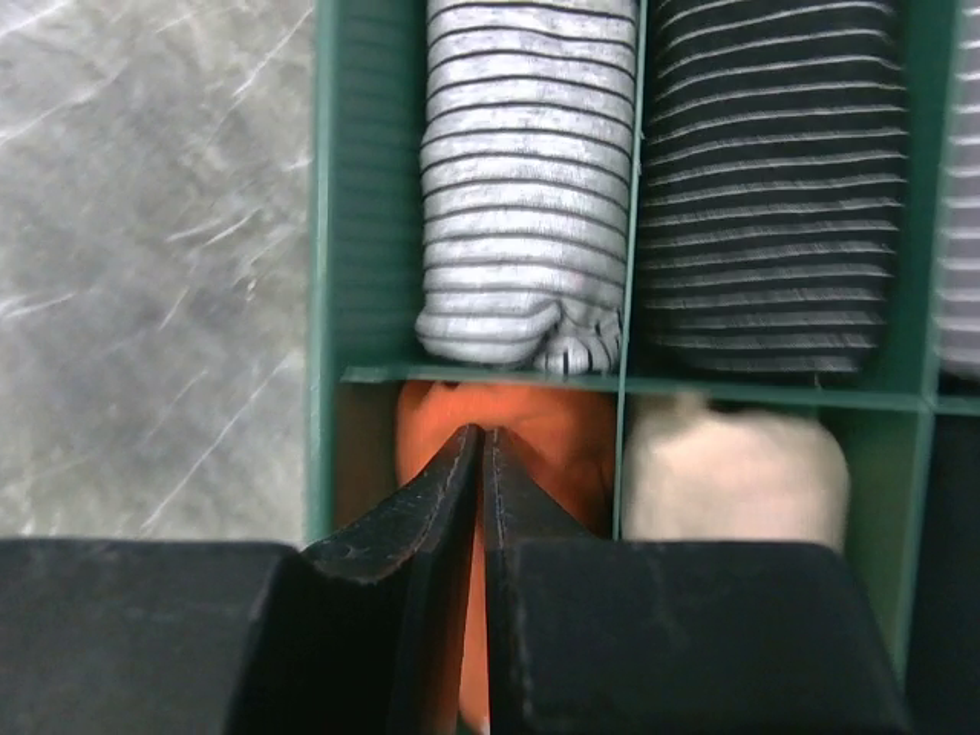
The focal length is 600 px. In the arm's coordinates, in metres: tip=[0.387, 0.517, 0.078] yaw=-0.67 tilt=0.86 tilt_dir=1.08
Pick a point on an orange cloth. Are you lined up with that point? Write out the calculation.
Orange cloth: at (562, 429)
Where the gripper would land if lowered vertically: (521, 413)
Offset right in the picture: about 0.021 m
Offset up in the picture: about 0.004 m
Picture right, in the arm's axes = (cos(yaw), sin(yaw)) = (cos(-0.67), sin(-0.67)) = (0.784, -0.621)
Picture up, in the arm's axes = (-sin(yaw), cos(yaw)) = (0.621, 0.784)
Move = offset right * picture right + offset up * picture up = 0.021 * (0.784, -0.621) + 0.004 * (0.621, 0.784) = (0.019, -0.010) m
Goal = tip + move = (0.387, 0.517) + (0.019, -0.010) = (0.406, 0.507) m
Distance to move = sqrt(0.019^2 + (-0.010)^2) = 0.021 m
Lined up (within 0.02 m)? 0.021 >= 0.02, so no
